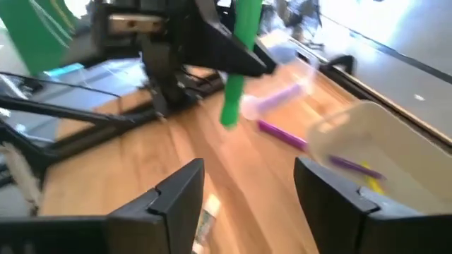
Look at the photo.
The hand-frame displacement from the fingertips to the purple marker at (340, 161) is 179 millimetres to the right, 141 millimetres down and 255 millimetres forward.
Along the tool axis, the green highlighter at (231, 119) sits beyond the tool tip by 99 millimetres.
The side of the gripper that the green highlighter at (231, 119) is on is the left.
